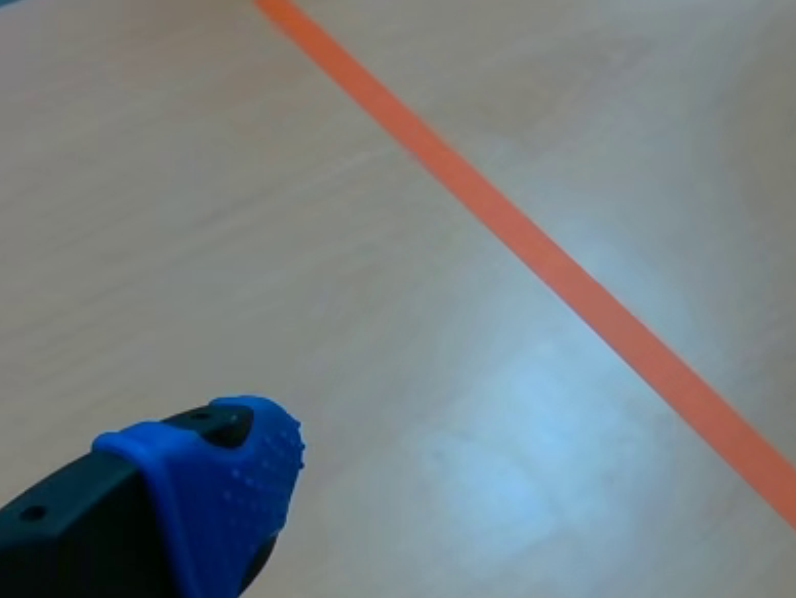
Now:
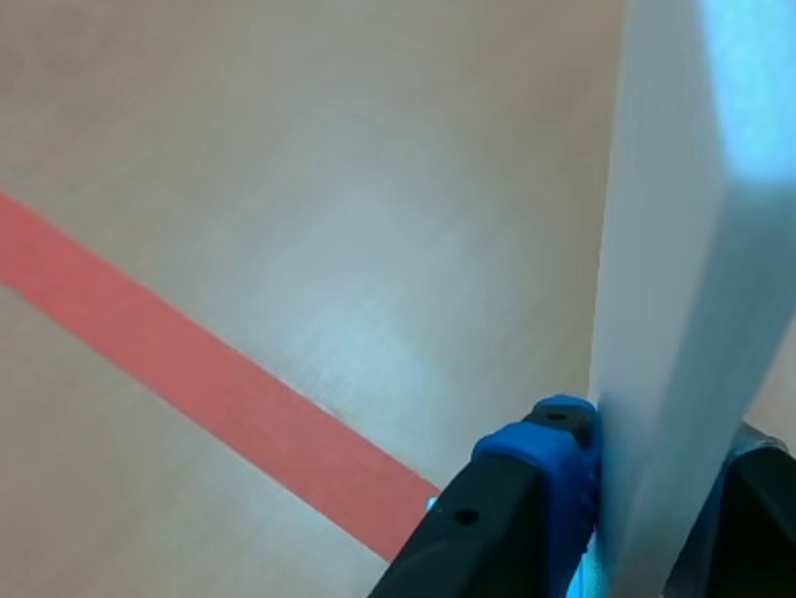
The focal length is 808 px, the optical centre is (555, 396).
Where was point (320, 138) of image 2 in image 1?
[651, 168]
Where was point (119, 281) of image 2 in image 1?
[537, 220]
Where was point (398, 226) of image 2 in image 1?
[684, 221]
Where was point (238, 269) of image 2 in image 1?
[597, 226]
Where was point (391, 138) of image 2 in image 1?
[690, 175]
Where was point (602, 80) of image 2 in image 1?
out of view
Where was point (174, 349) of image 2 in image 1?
[559, 257]
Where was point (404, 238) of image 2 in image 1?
[686, 228]
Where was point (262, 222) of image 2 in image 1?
[613, 205]
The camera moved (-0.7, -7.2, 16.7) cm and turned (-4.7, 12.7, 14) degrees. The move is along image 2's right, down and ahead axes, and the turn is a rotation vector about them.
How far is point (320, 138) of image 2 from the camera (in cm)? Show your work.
Same point in image 1: (651, 168)
Lens distortion: small
With the camera's turn undone = (651, 168) rotated by (4.7, -12.7, -14) degrees = (405, 98)
Shift in x = 405 - 320 = 85 px
Pixels from centre = 405 - 555 = -150 px
Depth = (focal length * move right - pixels from centre * move ahead) / shift = (808 * (-0.7) - (-150) * 16.7) / 85 = (-565.6 - (-2505)) / 85 = 1939.4 / 85 = 22.8 cm
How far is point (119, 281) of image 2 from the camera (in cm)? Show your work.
Same point in image 1: (537, 220)
Lens distortion: small
With the camera's turn undone = (537, 220) rotated by (4.7, -12.7, -14) degrees = (299, 175)
Shift in x = 299 - 119 = 180 px
Pixels from centre = 299 - 555 = -256 px
Depth = (focal length * move right - pixels from centre * move ahead) / shift = (808 * (-0.7) - (-256) * 16.7) / 180 = (-565.6 - (-4275.2)) / 180 = 3709.6 / 180 = 20.6 cm
